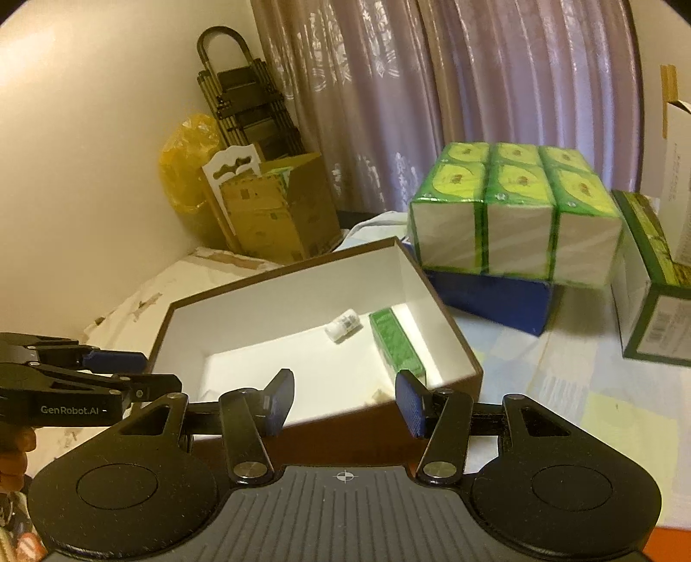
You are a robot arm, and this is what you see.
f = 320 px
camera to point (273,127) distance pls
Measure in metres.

1.73 metres

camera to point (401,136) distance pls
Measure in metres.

1.45 metres

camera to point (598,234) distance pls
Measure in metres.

0.26 metres

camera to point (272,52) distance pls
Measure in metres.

1.50 metres

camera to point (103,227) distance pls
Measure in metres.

1.21 metres

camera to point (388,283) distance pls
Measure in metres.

0.46 metres

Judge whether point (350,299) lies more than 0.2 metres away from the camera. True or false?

true

